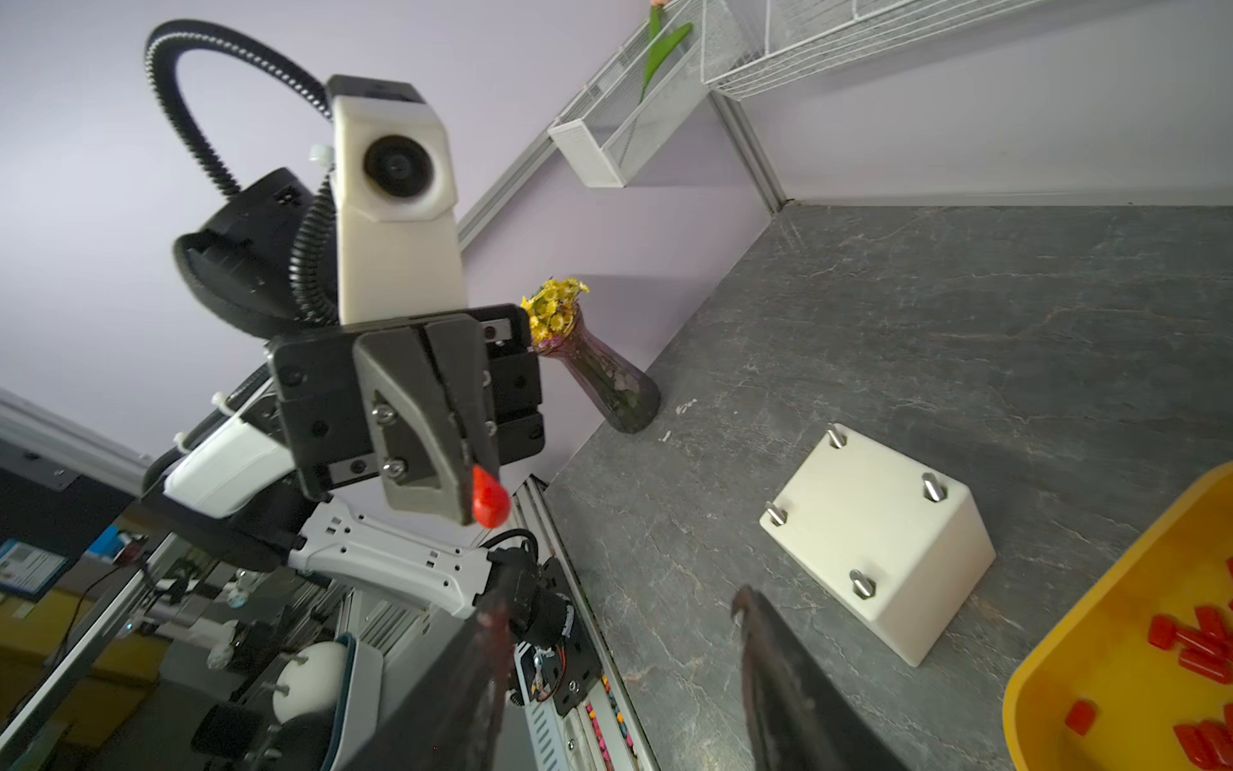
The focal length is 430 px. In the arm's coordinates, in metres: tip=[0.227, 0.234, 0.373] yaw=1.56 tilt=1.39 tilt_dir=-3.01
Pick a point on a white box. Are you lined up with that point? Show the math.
White box: pixel (858, 512)
Where the gripper would land, going straight down: below the picture
Error right in the picture ≈ 0.027 m
Error up in the picture ≈ 0.150 m
Picture right, in the arm's axes = (cos(yaw), sin(yaw)) = (cos(1.56), sin(1.56)) = (0.011, 1.000)
Picture up, in the arm's axes = (-sin(yaw), cos(yaw)) = (-1.000, 0.011)
Move = error right × picture right + error up × picture up = 0.027 × (0.011, 1.000) + 0.150 × (-1.000, 0.011) = (-0.150, 0.029) m
Goal = tip + move = (0.227, 0.234) + (-0.150, 0.029) = (0.077, 0.263) m
Distance to move = √((-0.150)² + 0.029²) = 0.153 m
Lined up (within 0.02 m)? 0.153 ≥ 0.02, so no
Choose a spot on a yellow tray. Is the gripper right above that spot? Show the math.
Yellow tray: pixel (1098, 662)
Where the gripper would land, going straight down: below the picture
Error right in the picture ≈ 0.111 m
Error up in the picture ≈ 0.062 m
Picture right, in the arm's axes = (cos(yaw), sin(yaw)) = (cos(1.56), sin(1.56)) = (0.011, 1.000)
Picture up, in the arm's axes = (-sin(yaw), cos(yaw)) = (-1.000, 0.011)
Move = error right × picture right + error up × picture up = 0.111 × (0.011, 1.000) + 0.062 × (-1.000, 0.011) = (-0.061, 0.112) m
Goal = tip + move = (0.227, 0.234) + (-0.061, 0.112) = (0.166, 0.346) m
Distance to move = √((-0.061)² + 0.112²) = 0.128 m
Lined up (within 0.02 m)? 0.128 ≥ 0.02, so no
